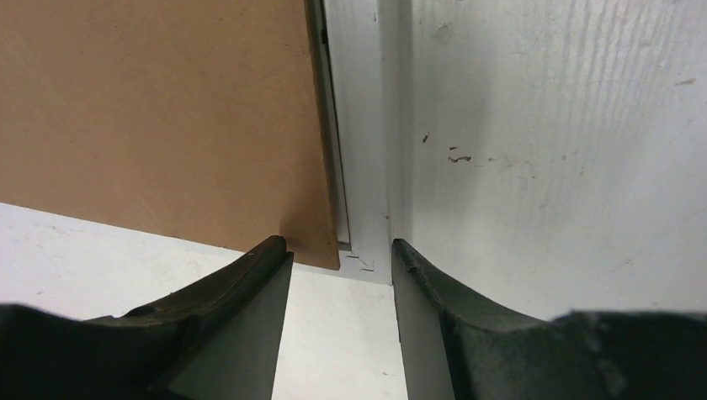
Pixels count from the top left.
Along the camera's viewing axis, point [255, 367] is 3.9 in out.
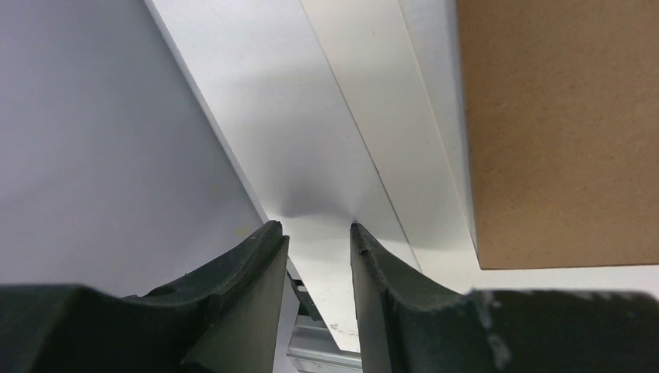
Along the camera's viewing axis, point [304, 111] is 4.7 in out.
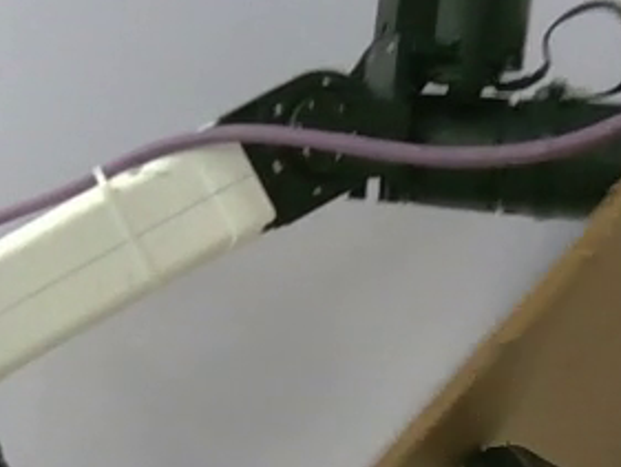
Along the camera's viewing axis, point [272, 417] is 29.4 in out.
